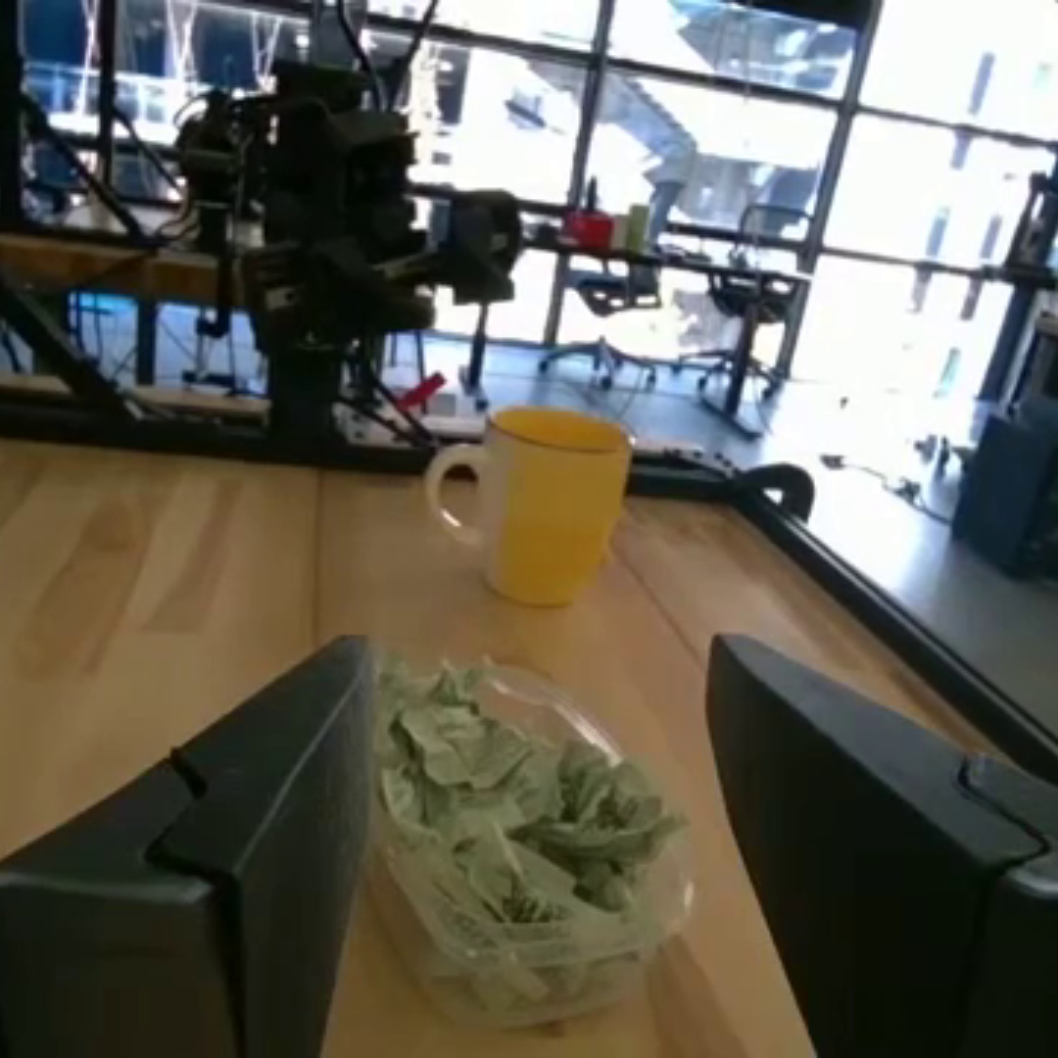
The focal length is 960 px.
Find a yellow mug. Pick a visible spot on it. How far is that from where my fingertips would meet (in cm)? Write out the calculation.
Where the fingertips would meet: at (568, 691), depth ≈ 10.9 cm
Yellow mug: at (548, 465), depth ≈ 52.3 cm
Ahead = object depth - fingertip depth = 52.3 - 10.9 = 41.4 cm
Right of the fingertips ≈ 2.9 cm
Down from the fingertips ≈ -5.2 cm
Straight-line distance = √(ahead² + right² + down²) = √(41.4² + 2.9² + (-5.2)²) = 41.8 cm
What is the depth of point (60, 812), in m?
0.342
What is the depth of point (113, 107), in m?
2.013
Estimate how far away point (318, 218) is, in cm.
58.6
